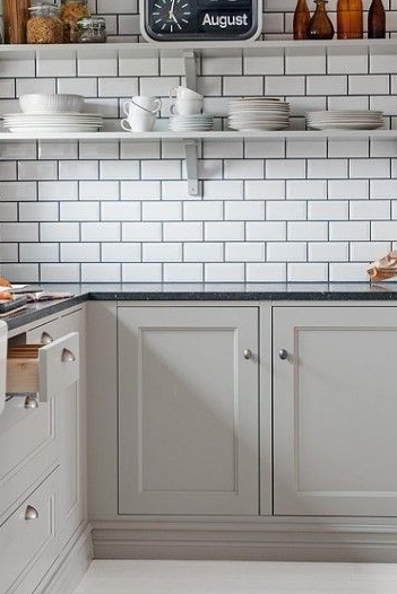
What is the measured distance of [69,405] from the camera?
3.42 m

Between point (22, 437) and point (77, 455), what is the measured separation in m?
0.79

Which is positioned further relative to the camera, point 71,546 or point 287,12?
point 287,12

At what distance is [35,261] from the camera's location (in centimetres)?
427

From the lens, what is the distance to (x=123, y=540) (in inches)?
148

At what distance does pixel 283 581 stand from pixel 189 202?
60.1 inches

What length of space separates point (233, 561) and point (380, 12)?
210cm

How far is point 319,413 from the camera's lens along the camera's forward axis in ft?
12.1

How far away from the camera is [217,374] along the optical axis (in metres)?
3.69

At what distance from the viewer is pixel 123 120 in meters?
4.15

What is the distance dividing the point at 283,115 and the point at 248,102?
5.8 inches

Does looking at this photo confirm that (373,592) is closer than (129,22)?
Yes

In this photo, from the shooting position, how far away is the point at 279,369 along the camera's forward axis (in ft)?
12.0

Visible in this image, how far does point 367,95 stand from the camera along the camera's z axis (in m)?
4.16

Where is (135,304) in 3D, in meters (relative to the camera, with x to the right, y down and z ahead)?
(-0.22, 0.03, 3.70)

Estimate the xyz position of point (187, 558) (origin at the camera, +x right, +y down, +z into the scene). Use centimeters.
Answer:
(-4, 92, 375)

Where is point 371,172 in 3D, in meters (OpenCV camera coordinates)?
(0.69, -0.50, 4.17)

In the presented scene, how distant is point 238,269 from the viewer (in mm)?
4213

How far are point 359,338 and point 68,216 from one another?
1.32 metres

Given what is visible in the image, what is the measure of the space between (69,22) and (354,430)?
1887 mm

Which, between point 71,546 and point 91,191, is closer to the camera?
point 71,546
